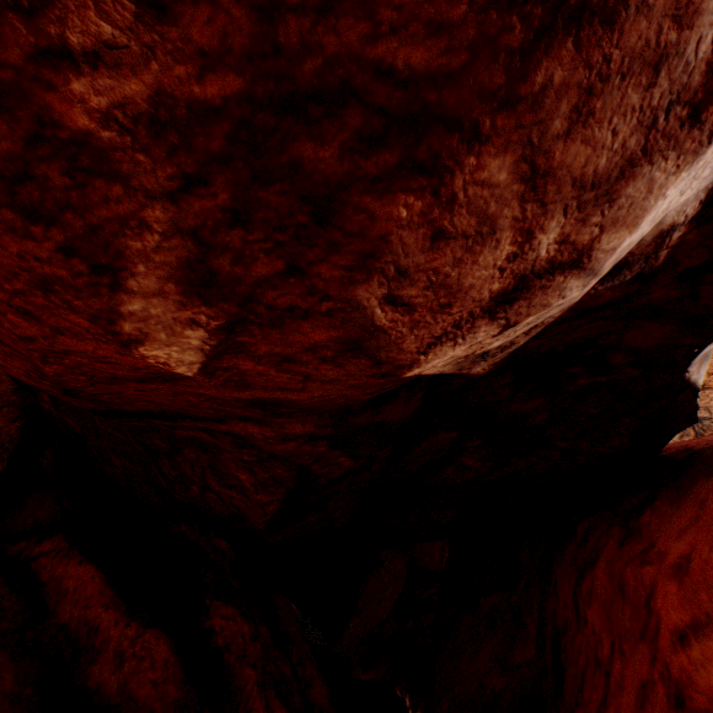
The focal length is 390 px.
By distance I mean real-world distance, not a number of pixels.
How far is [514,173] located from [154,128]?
69.4 inches

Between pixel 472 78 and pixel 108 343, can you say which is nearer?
pixel 472 78

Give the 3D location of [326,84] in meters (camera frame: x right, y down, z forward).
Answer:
(-0.13, -1.17, 1.74)

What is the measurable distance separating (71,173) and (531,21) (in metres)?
2.10

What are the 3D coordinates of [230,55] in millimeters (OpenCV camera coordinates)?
(-514, -1216, 1638)

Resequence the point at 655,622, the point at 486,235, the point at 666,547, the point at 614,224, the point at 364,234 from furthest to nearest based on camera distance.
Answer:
the point at 666,547, the point at 655,622, the point at 614,224, the point at 486,235, the point at 364,234

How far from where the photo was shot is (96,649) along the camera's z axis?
414cm

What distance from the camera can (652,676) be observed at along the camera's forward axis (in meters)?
3.42

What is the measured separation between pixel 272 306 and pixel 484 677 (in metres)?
6.58

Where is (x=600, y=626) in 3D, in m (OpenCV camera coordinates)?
(2.73, 3.03, 4.32)

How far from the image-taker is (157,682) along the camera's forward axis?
154 inches

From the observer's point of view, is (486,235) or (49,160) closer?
(49,160)

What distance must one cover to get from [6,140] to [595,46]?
2578mm

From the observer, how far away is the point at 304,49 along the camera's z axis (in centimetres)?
165

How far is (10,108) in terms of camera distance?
1597mm

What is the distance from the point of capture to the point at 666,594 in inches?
146

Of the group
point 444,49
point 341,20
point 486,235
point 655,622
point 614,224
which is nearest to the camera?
point 341,20

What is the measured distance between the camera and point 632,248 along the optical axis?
342cm

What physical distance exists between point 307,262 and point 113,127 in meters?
1.06

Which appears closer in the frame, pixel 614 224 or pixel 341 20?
pixel 341 20

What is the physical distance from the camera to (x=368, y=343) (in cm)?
288

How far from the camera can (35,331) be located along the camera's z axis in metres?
2.50

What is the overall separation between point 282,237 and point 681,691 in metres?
4.65
